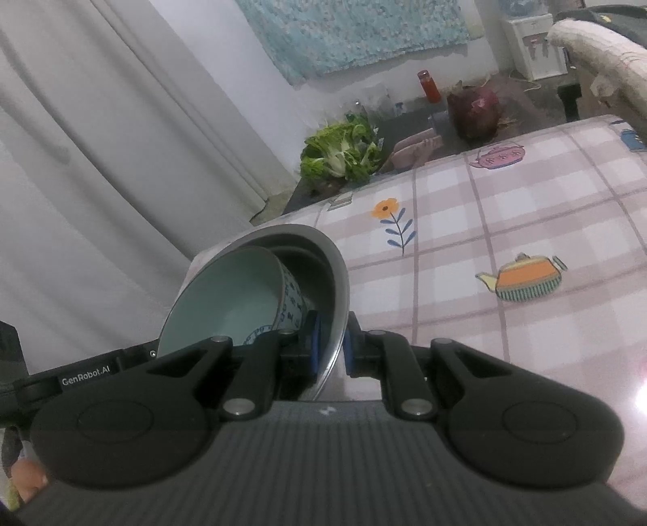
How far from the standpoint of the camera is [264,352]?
0.08m

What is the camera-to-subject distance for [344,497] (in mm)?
34

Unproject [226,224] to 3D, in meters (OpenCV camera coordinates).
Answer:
(-0.550, -0.130, 1.569)

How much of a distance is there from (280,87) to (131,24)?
3.552 ft

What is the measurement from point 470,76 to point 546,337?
1.89 m

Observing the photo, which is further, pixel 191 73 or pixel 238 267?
pixel 191 73

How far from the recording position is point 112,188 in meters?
1.04

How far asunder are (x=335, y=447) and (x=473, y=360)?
0.05m

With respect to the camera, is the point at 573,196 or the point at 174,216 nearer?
the point at 573,196

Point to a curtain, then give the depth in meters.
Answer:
(101, 141), 1.015 meters

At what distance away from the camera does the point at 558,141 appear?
27.0 centimetres

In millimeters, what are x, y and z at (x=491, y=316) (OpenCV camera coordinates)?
(128, 53, 207)

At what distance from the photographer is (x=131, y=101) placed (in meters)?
1.17

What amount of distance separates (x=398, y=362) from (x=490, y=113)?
0.45 meters

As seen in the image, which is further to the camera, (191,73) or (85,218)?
(191,73)

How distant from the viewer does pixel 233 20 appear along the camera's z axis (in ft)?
4.72

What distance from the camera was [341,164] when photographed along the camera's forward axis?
0.54 m

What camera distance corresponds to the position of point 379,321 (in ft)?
0.87
